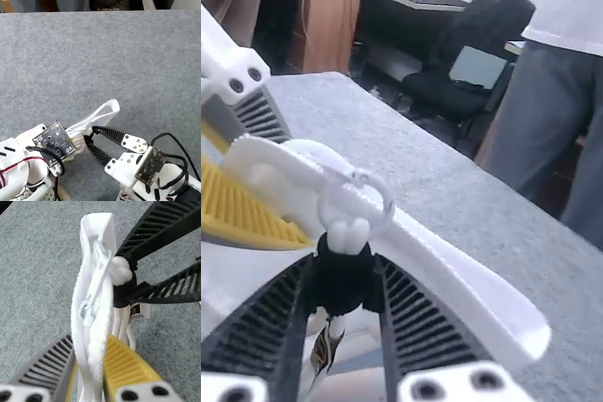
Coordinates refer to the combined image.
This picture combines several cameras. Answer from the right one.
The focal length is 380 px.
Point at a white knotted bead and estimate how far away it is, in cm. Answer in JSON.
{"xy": [349, 235], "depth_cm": 12.4}
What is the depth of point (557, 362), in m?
0.37
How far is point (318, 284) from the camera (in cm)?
12.4
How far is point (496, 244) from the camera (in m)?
0.49
